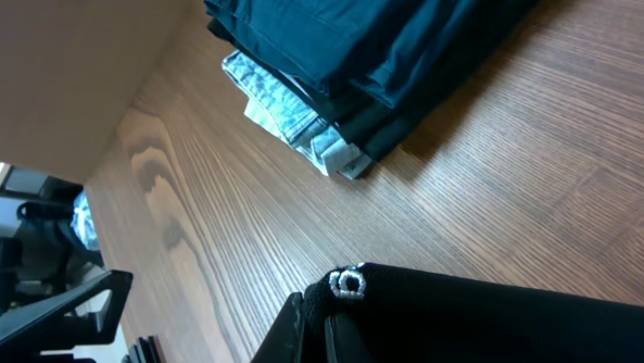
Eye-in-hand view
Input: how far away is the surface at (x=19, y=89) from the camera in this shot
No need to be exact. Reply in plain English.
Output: From where the picture was taken, the surface at (x=19, y=89) is about 53 centimeters away.
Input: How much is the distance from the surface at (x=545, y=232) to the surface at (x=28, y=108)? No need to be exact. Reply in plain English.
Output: As the crow flies, the surface at (x=545, y=232) to the surface at (x=28, y=108) is 71 centimeters.
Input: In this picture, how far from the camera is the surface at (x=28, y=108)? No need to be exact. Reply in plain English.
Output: The range from the camera to the surface at (x=28, y=108) is 56 centimeters.
